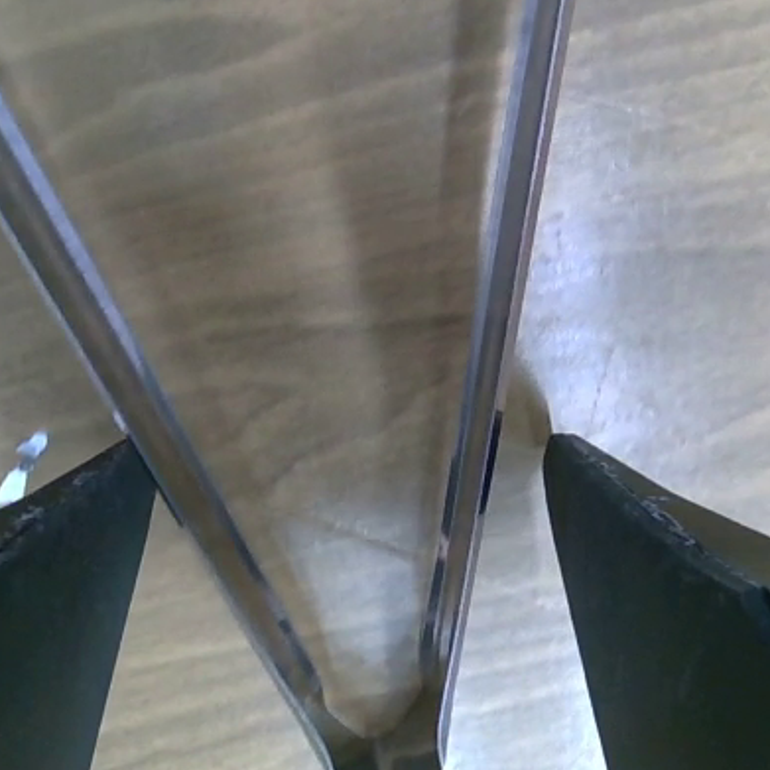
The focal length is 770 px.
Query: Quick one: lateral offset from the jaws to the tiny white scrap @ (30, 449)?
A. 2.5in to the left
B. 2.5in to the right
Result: A. 2.5in to the left
